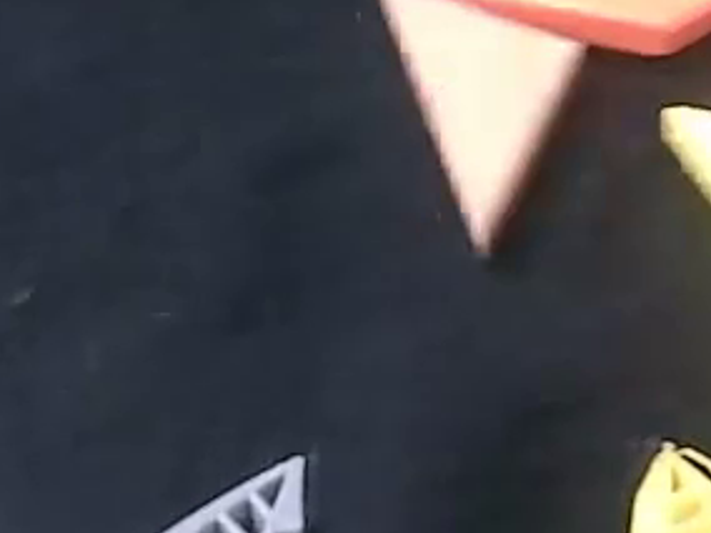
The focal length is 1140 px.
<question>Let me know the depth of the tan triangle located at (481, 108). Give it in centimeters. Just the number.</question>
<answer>16.7</answer>
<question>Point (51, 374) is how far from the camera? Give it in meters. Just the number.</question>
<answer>0.172</answer>
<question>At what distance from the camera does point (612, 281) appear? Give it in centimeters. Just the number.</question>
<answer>16.0</answer>
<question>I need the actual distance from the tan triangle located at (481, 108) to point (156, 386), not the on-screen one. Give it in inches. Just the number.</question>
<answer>2.5</answer>
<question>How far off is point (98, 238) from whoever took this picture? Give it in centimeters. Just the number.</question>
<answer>17.9</answer>
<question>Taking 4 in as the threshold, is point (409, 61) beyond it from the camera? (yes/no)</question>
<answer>Yes</answer>
